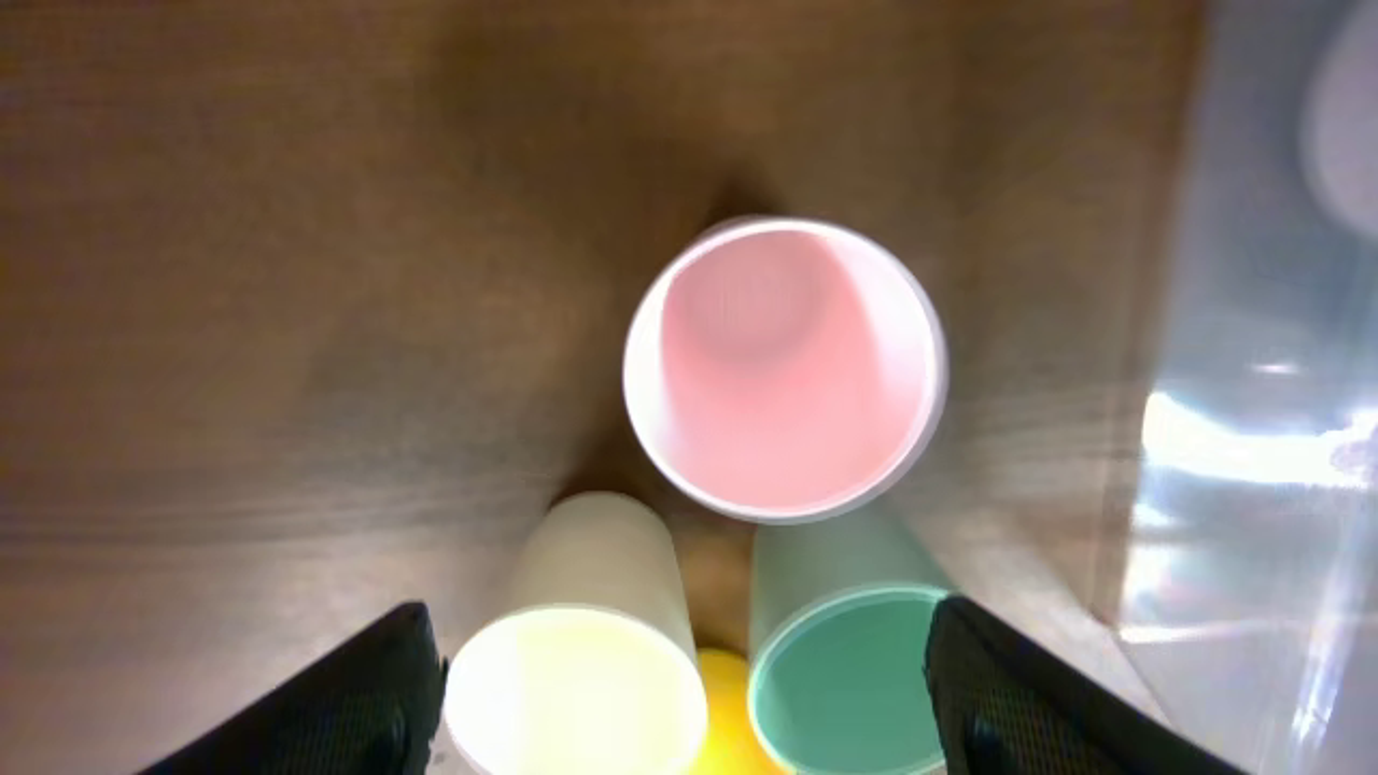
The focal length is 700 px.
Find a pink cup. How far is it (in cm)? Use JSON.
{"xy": [786, 354], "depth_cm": 24.8}
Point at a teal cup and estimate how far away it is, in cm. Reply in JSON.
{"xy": [849, 582], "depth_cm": 19.7}
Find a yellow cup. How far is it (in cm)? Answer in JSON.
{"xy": [728, 743], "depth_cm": 25.3}
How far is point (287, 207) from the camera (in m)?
0.234
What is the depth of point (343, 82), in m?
0.219
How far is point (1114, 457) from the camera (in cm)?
26.9
